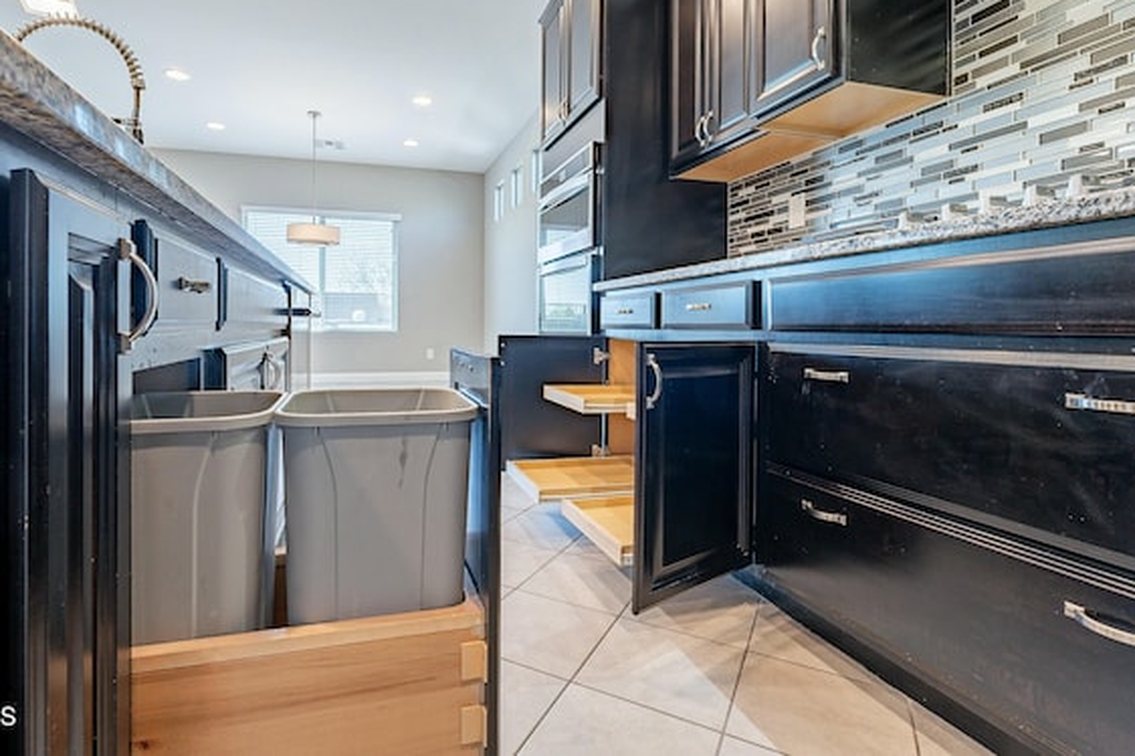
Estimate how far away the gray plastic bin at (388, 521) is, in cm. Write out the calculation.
Endpoints: (377, 389), (377, 616)
Real size: about 28.8 cm
Size in pixels = 616 - 389 = 227 px
Focal length: about 600 px
Depth = focal length * real size / size in pixels = 600 * 28.8 / 227 = 76.1 cm
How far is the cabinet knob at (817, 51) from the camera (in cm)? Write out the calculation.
Endpoints: (818, 27), (817, 70)
Real size: about 11.8 cm
Size in pixels = sqrt((818 - 817)^2 + (70 - 27)^2) = 43 px
Depth = focal length * real size / size in pixels = 600 * 11.8 / 43 = 164.7 cm
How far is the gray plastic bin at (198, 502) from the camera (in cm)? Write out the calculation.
Endpoints: (208, 391), (208, 636)
Real size: about 28.5 cm
Size in pixels = 636 - 391 = 245 px
Depth = focal length * real size / size in pixels = 600 * 28.5 / 245 = 69.8 cm
